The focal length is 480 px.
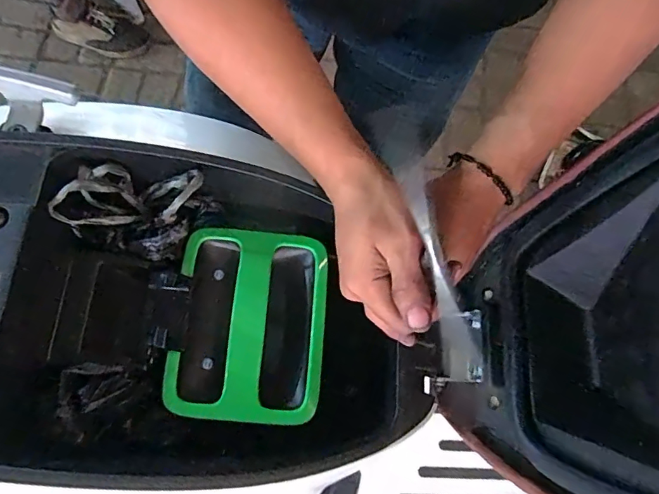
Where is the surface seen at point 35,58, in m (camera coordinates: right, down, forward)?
(-0.869, -0.556, 1.379)

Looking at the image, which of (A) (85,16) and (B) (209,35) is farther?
(A) (85,16)

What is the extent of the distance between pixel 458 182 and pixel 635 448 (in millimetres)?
236

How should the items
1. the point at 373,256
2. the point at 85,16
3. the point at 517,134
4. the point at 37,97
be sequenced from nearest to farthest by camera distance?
the point at 373,256 → the point at 517,134 → the point at 37,97 → the point at 85,16

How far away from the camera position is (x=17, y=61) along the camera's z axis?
1.363 meters

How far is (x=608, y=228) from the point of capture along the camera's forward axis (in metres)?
0.414

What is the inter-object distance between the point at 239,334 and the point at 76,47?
1.356 meters

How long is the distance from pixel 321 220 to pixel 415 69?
7.36 inches

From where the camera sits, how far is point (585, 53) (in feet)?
1.200

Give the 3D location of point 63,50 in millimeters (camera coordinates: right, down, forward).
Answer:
(-792, -583, 1395)

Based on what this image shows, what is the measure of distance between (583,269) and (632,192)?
80 mm

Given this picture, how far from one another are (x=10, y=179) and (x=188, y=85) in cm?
33.2

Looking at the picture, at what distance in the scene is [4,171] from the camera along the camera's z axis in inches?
15.80

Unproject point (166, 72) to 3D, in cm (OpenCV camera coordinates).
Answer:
(-47.8, -51.0, 138.6)

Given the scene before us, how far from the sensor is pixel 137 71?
1.398 metres

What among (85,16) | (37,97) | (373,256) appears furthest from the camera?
(85,16)

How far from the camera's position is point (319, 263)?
0.467m

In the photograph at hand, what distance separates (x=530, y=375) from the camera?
0.452 meters

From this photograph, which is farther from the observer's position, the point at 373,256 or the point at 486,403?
the point at 486,403

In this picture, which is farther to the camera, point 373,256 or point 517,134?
point 517,134

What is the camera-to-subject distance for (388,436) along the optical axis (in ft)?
1.421

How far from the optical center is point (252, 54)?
0.329 m

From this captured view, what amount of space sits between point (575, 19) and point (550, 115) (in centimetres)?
7.2
